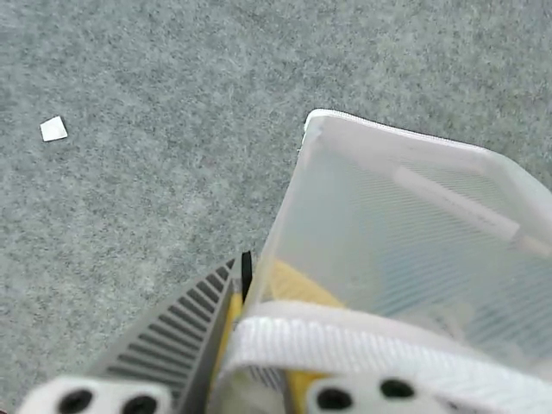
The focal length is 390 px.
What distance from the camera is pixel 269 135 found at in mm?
236

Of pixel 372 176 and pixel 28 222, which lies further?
pixel 28 222

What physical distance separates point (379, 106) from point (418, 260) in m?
0.098

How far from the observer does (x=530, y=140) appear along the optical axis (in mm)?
249

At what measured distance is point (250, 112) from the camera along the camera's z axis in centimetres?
23.3

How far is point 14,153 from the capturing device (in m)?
0.229

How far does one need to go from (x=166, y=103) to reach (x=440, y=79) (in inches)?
6.42

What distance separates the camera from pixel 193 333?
71 millimetres

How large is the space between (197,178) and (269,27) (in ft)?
0.319

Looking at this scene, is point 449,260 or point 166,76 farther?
point 166,76

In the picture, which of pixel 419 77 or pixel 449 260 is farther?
pixel 419 77

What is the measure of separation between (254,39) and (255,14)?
0.043ft

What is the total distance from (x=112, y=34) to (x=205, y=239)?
129mm

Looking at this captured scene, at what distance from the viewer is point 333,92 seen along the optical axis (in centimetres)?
23.3

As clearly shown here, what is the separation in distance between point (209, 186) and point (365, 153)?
10.2cm

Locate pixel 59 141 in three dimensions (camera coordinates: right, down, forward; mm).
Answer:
(-120, -35, 229)

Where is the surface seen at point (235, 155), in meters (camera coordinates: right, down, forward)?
(-0.019, -0.028, 0.238)

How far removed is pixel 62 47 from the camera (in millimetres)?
219

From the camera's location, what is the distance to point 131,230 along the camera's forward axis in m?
0.242

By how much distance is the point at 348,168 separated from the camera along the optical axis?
17.9 cm

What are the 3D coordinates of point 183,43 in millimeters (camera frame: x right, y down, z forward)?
(-47, -89, 222)
